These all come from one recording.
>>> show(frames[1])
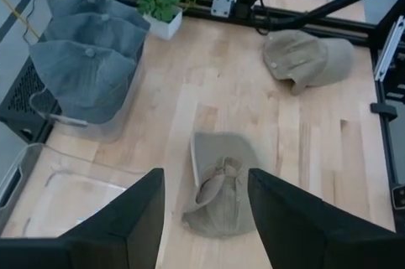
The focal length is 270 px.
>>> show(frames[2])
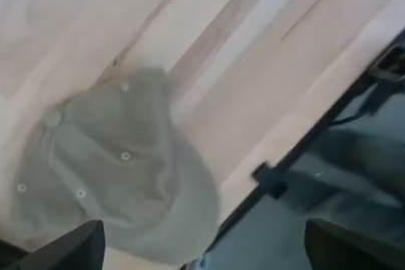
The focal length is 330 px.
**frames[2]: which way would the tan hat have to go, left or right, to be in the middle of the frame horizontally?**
right

